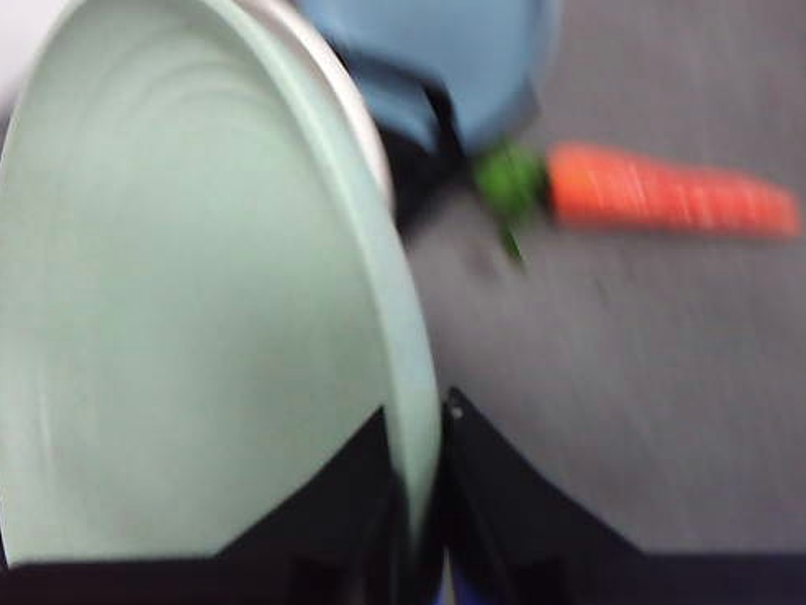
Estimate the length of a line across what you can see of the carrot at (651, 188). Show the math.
Real size ≈ 14.5 cm
Edges: (549, 182), (793, 197)
Apparent size = √((793 - 549)² + (197 - 182)²) = 244 px
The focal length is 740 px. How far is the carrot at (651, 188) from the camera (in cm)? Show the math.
Depth = focal length × real size / apparent size = 740 × 14.5 / 244 = 44.0 cm
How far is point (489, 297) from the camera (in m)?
0.451
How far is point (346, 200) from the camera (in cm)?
10.9
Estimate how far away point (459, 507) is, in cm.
9.8
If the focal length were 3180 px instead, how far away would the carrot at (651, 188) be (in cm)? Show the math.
Depth = focal length × real size / apparent size = 3180 × 14.5 / 244 = 189.0 cm
